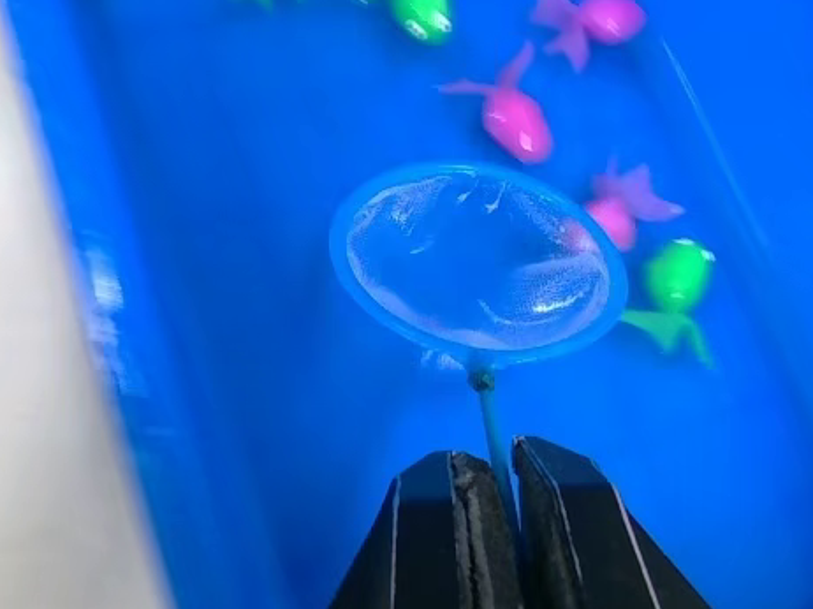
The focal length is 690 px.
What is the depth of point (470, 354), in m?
0.16
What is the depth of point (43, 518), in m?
0.17
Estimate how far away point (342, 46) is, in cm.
21.1
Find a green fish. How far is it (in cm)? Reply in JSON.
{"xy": [678, 273], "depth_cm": 20.4}
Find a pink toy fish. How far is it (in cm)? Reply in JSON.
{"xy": [607, 18], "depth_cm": 22.9}
